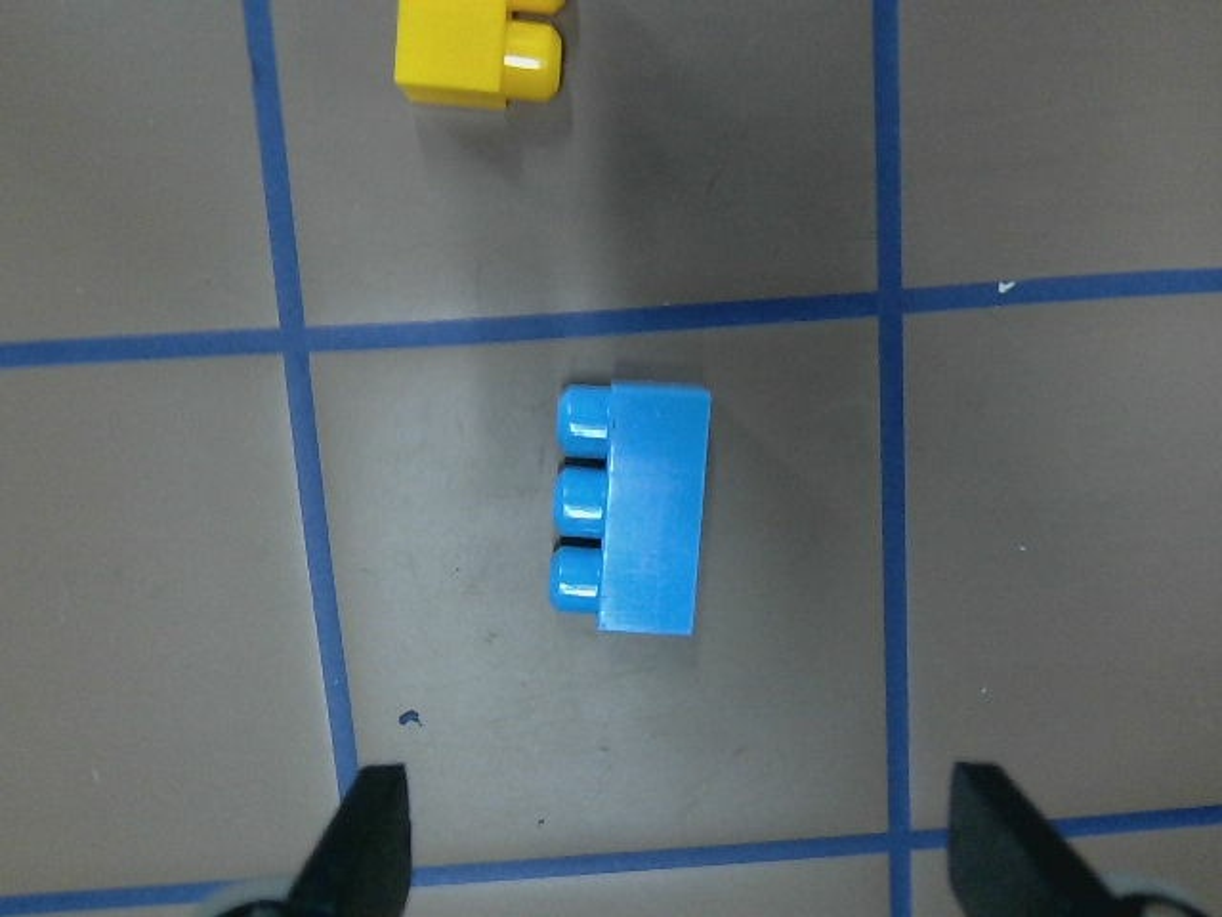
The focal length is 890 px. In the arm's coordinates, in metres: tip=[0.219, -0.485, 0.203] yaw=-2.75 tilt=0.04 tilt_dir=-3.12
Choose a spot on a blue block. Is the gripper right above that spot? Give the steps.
Blue block: pixel (634, 497)
Where the gripper would land: (635, 552)
Gap right in the image ~ 0.000 m
Gap up in the image ~ 0.022 m
Image right, in the arm's axes = (cos(yaw), sin(yaw)) = (cos(-2.75), sin(-2.75)) = (-0.924, -0.382)
Image up, in the arm's axes = (-sin(yaw), cos(yaw)) = (0.382, -0.924)
Move = gap right * image right + gap up * image up = 0.000 * (-0.924, -0.382) + 0.022 * (0.382, -0.924) = (0.008, -0.020) m
Target = tip + move = (0.219, -0.485) + (0.008, -0.020) = (0.227, -0.505) m
Distance to move = sqrt(0.008**2 + (-0.020)**2) = 0.022 m
Lined up (within 0.02 m)? 0.022 >= 0.02, so no
